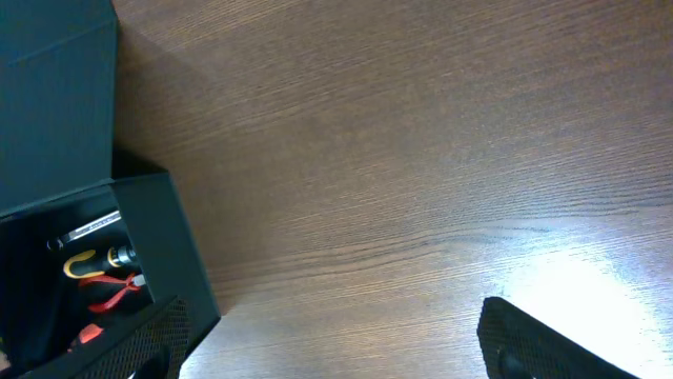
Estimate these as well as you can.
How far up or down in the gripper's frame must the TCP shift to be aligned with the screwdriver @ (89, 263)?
You'd move 16.5 centimetres down.
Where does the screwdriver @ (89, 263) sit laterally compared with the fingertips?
Approximately 27.6 centimetres to the left.
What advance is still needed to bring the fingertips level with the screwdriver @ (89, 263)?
23.8 centimetres from the fingertips.
